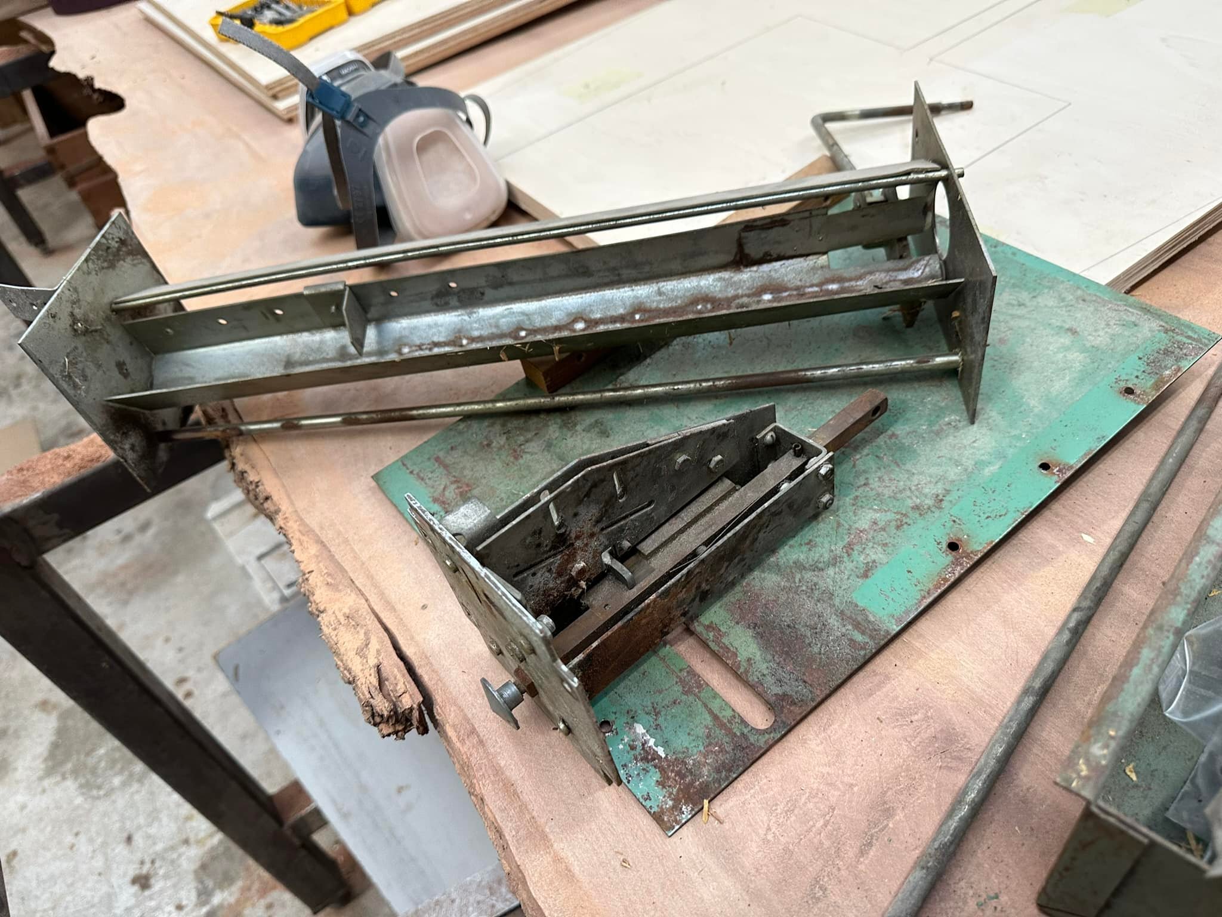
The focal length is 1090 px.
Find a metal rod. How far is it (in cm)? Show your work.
Position in the image: (552, 227)
Endpoints: (119, 301), (956, 172)
Apparent size = √((956 − 119)² + (301 − 172)²) = 847 px
Actual size ≈ 55.8 cm
Depth = focal length × actual size ÷ apparent size = 1090 × 55.8 ÷ 847 = 71.8 cm
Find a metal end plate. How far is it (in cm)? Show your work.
Position in the image: (959, 264)
Endpoints: (918, 83), (974, 421)
Apparent size = √((974 − 918)² + (421 − 83)²) = 343 px
Actual size ≈ 21.6 cm
Depth = focal length × actual size ÷ apparent size = 1090 × 21.6 ÷ 343 = 68.6 cm
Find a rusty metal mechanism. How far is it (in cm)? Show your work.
Position in the image: (627, 554)
Endpoints: (484, 639), (883, 396)
Apparent size = √((883 − 484)² + (639 − 396)²) = 467 px
Actual size ≈ 26.6 cm
Depth = focal length × actual size ÷ apparent size = 1090 × 26.6 ÷ 467 = 62.1 cm
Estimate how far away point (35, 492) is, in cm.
75.3
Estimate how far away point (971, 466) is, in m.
0.673
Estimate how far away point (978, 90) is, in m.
0.981
